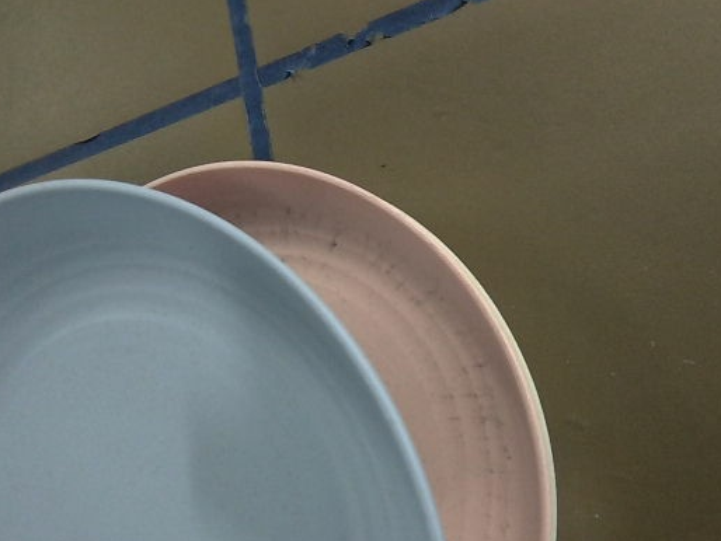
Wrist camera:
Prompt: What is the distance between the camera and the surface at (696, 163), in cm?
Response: 21.4

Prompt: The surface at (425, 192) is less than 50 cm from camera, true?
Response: Yes

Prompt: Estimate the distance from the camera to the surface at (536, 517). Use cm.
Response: 20.5

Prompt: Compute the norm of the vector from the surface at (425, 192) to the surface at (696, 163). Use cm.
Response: 9.6

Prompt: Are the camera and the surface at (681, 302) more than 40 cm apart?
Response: No

